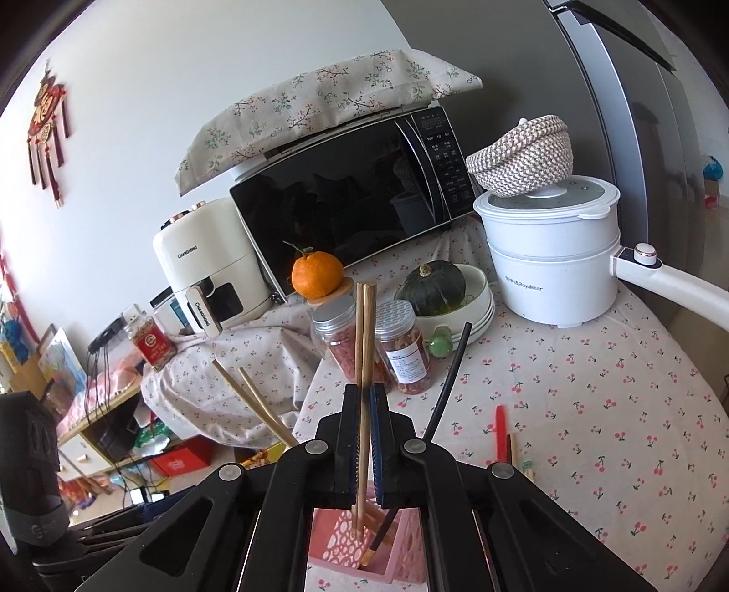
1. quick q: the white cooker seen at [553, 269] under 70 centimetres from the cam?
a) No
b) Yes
b
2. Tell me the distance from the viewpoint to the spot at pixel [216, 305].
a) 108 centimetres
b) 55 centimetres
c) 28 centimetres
b
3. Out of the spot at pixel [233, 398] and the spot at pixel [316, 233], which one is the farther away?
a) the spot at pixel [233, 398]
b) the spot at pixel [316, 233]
a
